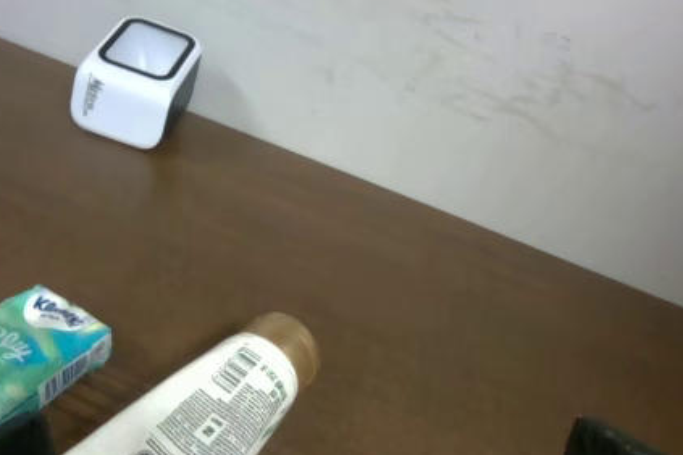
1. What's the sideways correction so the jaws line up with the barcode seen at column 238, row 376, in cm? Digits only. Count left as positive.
+3.4
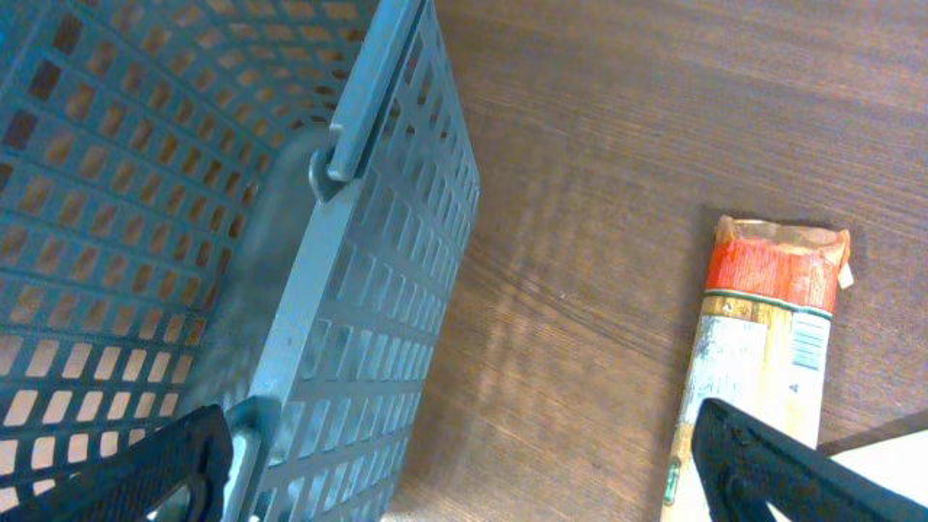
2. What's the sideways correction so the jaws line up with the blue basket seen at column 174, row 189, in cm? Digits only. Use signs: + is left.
+24.2
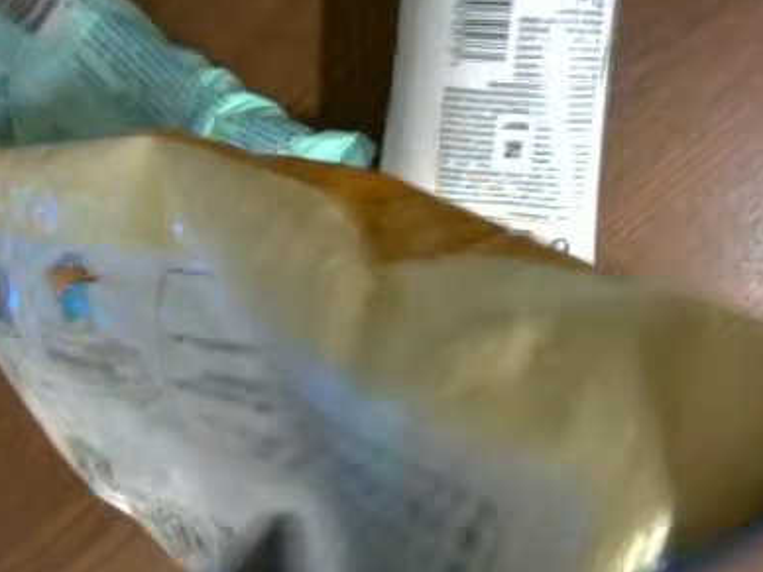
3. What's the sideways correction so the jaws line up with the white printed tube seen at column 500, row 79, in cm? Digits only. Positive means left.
-3.1
